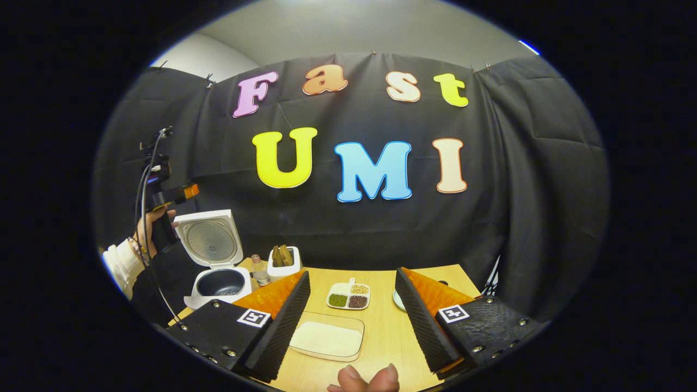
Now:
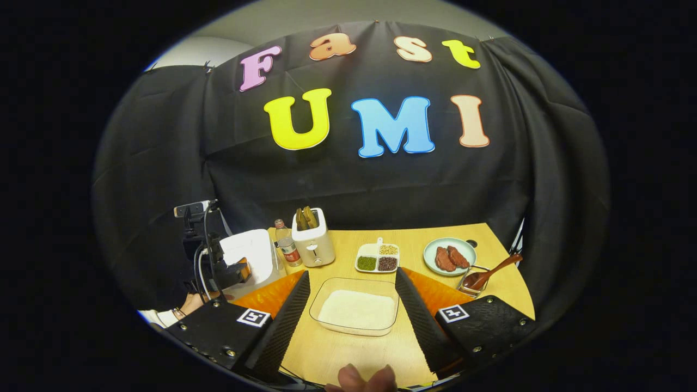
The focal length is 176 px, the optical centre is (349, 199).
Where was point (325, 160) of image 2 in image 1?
[306, 199]
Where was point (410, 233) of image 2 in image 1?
[382, 274]
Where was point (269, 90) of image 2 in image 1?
[260, 120]
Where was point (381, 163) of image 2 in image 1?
[358, 208]
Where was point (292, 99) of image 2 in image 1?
[279, 135]
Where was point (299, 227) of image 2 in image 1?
[275, 264]
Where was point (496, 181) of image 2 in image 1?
[472, 222]
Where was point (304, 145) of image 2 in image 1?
[286, 184]
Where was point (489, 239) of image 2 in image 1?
[460, 279]
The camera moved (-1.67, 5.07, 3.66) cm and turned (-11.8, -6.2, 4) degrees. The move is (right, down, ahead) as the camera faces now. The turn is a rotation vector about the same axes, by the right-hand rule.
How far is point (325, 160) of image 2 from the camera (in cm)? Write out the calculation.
Match in image 1: (306, 199)
Lens distortion: small
With the camera's turn undone = (306, 199) rotated by (11.8, 6.2, -4) degrees = (324, 165)
Shift in y = 165 - 160 = 5 px, too small to triangulate
Estimated depth ~ 75.7 cm
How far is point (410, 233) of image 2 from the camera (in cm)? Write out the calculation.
Match in image 1: (382, 274)
Lens distortion: too large to triangulate
Estimated depth ~ 71.9 cm
